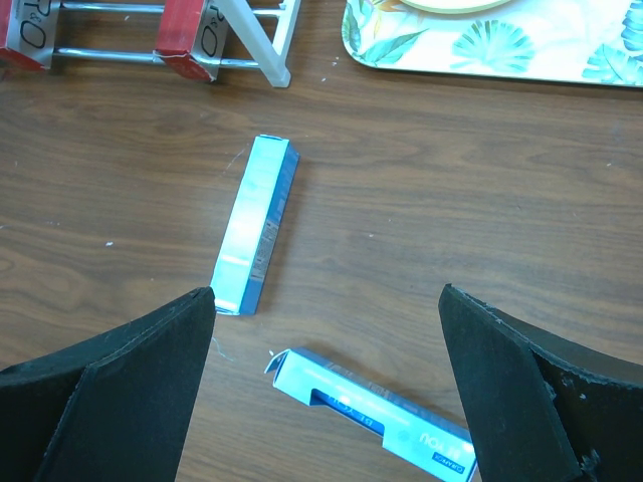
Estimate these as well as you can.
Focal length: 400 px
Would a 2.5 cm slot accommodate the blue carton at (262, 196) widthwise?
nope
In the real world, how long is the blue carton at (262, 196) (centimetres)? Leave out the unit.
15.9
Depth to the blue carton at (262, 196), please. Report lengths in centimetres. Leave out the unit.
34.4
